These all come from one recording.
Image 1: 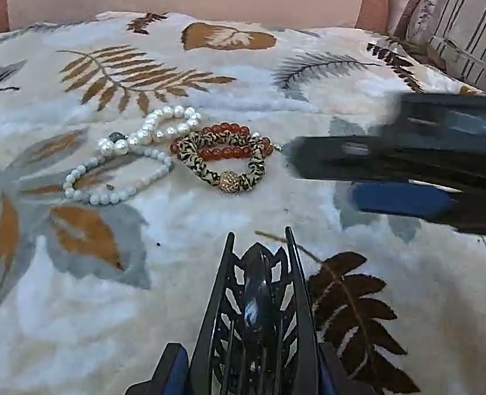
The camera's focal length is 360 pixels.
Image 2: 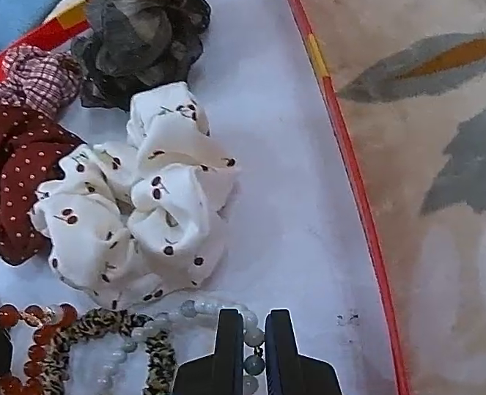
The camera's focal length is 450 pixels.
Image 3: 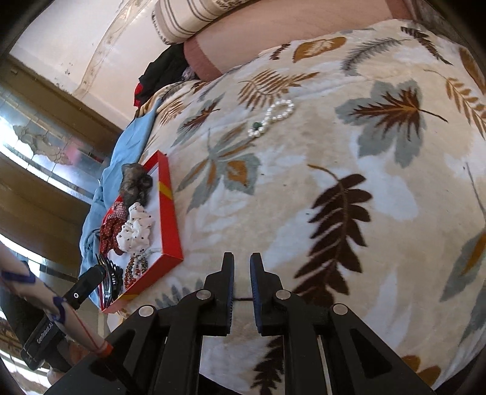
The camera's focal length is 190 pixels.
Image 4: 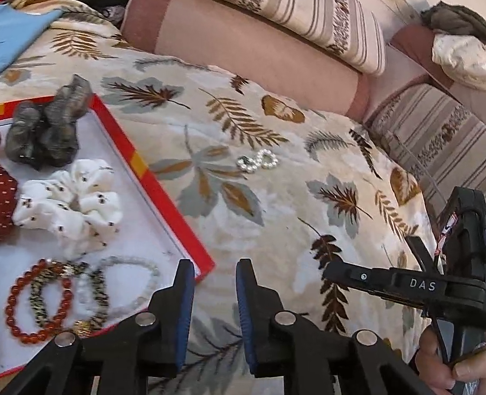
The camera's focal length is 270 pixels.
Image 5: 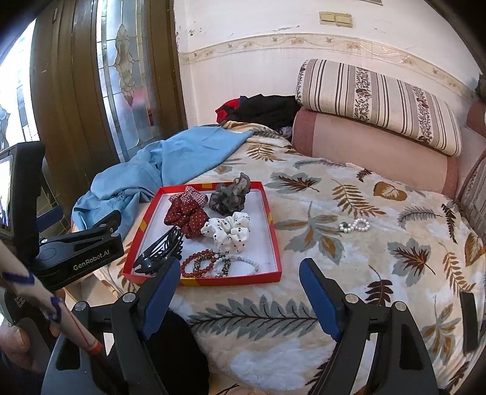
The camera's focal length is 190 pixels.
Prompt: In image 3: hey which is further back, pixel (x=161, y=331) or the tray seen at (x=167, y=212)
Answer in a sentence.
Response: Out of pixel (x=161, y=331) and the tray seen at (x=167, y=212), the one further from the camera is the tray seen at (x=167, y=212).

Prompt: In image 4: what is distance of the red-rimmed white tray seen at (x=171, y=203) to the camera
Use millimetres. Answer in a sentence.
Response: The distance from the camera to the red-rimmed white tray seen at (x=171, y=203) is 225 mm.

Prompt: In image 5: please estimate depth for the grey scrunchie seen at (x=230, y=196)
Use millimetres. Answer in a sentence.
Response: The camera's distance to the grey scrunchie seen at (x=230, y=196) comes out to 361 mm.

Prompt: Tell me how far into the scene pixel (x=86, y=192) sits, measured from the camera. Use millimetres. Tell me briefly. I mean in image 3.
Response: Pixel (x=86, y=192) lies at roughly 879 mm from the camera.

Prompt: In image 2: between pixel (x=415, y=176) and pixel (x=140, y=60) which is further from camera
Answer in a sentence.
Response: Of the pair pixel (x=415, y=176) and pixel (x=140, y=60), the one farther out is pixel (x=140, y=60).

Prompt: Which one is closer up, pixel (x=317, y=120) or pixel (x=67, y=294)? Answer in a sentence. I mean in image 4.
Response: Comparing how far pixel (x=317, y=120) and pixel (x=67, y=294) are from the camera, the nearer is pixel (x=67, y=294).

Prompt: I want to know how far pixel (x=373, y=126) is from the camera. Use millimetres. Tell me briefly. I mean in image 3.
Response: The image puts pixel (x=373, y=126) at a depth of 150 mm.

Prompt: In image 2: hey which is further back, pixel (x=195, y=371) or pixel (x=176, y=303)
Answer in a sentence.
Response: Out of pixel (x=195, y=371) and pixel (x=176, y=303), the one further from the camera is pixel (x=176, y=303).

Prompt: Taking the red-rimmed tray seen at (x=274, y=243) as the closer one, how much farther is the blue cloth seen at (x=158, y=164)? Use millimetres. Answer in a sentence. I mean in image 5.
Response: The distance from the camera to the blue cloth seen at (x=158, y=164) minus the distance to the red-rimmed tray seen at (x=274, y=243) comes out to 251 mm.

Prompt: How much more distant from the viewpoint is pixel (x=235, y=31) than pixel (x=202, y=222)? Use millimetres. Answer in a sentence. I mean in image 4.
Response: Pixel (x=235, y=31) is farther from the camera than pixel (x=202, y=222) by 323 mm.

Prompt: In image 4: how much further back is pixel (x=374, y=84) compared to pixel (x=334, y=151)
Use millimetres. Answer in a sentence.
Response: The distance from the camera to pixel (x=374, y=84) minus the distance to pixel (x=334, y=151) comes out to 257 mm.

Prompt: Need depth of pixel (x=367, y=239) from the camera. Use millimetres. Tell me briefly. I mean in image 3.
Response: The range from the camera to pixel (x=367, y=239) is 121 mm.

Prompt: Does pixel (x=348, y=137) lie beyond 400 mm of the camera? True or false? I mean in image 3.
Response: False.

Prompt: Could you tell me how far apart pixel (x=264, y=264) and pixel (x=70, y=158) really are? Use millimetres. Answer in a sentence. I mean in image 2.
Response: The real-world distance between pixel (x=264, y=264) and pixel (x=70, y=158) is approximately 87 mm.

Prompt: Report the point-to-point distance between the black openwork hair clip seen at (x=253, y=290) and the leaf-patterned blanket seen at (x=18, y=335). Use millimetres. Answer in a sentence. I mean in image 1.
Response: As the crow flies, the black openwork hair clip seen at (x=253, y=290) to the leaf-patterned blanket seen at (x=18, y=335) is 101 mm.

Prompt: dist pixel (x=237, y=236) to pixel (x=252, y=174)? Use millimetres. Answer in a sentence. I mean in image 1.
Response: The actual distance between pixel (x=237, y=236) and pixel (x=252, y=174) is close to 52 mm.

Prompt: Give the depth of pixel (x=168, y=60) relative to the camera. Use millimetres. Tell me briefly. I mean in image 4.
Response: The distance between the lens and pixel (x=168, y=60) is 524 mm.

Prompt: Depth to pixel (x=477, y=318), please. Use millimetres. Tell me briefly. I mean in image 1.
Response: The camera is separated from pixel (x=477, y=318) by 180 mm.

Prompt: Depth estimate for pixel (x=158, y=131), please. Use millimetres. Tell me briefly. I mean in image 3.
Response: The z-distance from the camera to pixel (x=158, y=131) is 520 mm.

